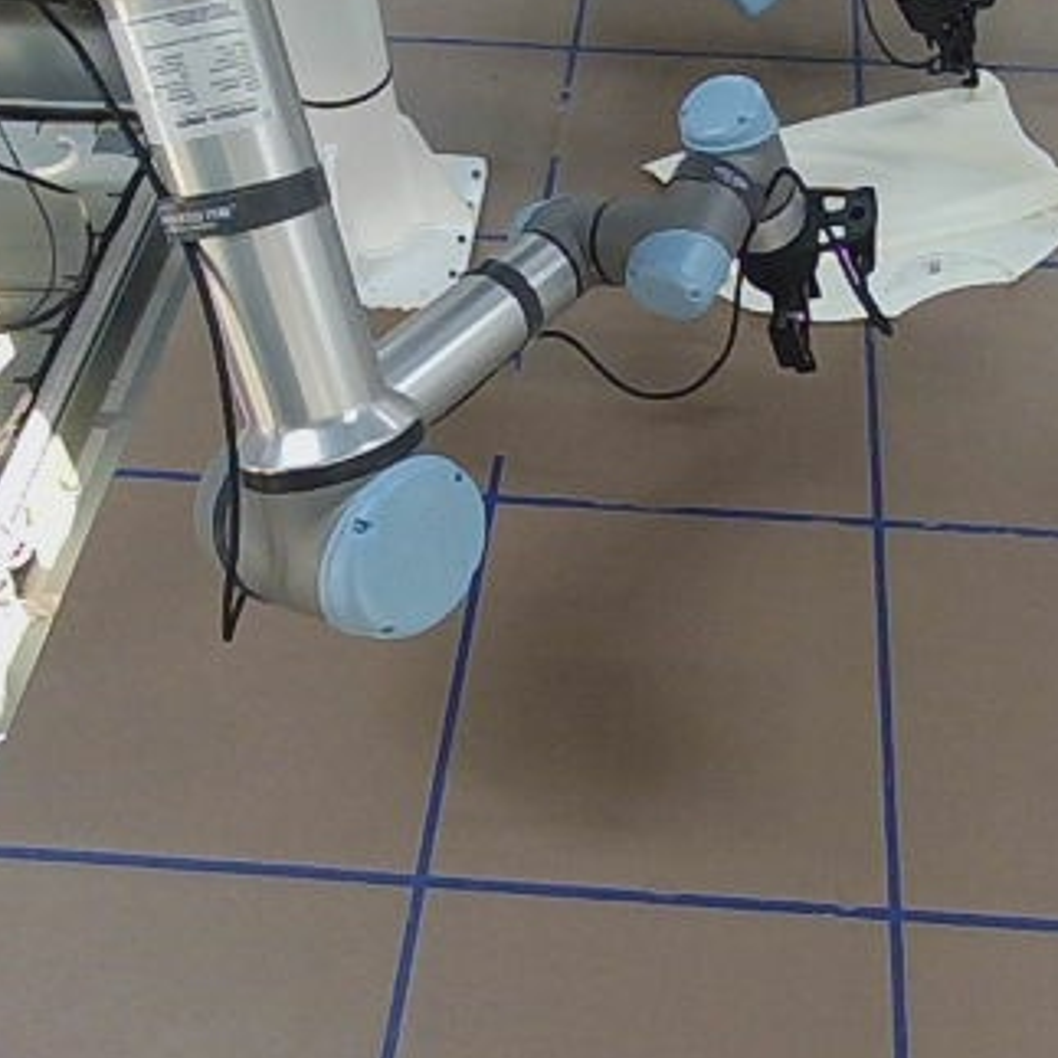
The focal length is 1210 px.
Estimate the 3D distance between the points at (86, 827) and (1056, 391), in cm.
106.7
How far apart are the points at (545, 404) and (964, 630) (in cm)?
50.4
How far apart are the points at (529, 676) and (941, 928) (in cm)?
42.6
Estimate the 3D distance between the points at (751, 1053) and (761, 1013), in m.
0.030
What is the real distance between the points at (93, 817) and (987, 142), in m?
1.291
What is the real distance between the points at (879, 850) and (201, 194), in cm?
73.7
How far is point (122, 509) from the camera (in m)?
1.240
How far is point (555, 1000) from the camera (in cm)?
96.4
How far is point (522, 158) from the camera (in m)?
1.568
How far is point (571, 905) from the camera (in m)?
1.007
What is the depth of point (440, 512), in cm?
74.0
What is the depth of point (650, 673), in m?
1.133
